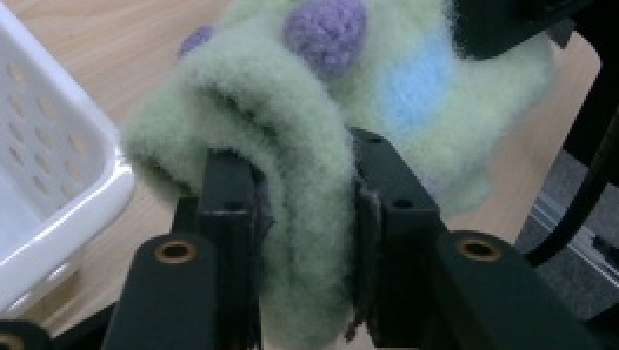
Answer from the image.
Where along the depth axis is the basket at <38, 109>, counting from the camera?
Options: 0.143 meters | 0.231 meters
0.143 meters
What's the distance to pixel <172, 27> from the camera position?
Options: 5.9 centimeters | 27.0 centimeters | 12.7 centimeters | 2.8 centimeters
27.0 centimeters
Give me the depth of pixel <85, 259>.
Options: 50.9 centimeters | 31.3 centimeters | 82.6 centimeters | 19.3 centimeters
19.3 centimeters
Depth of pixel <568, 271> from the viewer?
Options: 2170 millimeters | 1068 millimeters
1068 millimeters
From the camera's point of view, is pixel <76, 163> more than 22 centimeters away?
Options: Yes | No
No
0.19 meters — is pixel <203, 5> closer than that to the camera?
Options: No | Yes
No
